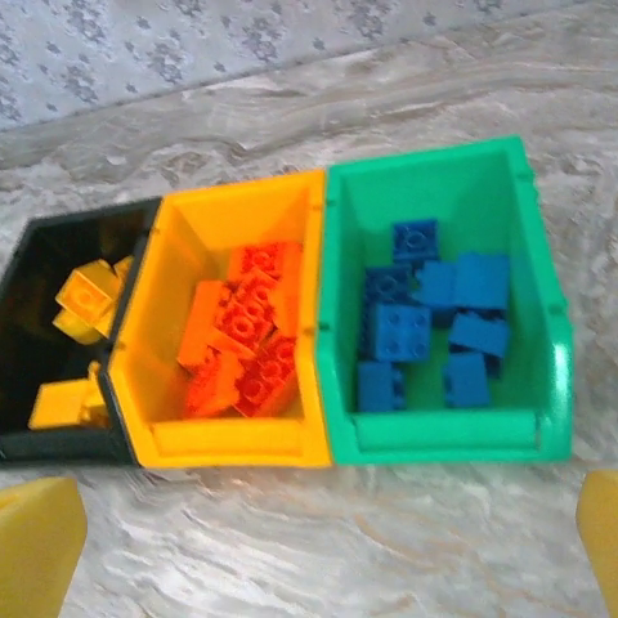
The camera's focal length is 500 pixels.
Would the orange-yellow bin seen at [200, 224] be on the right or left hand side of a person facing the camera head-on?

right

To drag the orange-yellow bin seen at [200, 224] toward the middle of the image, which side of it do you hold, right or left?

right

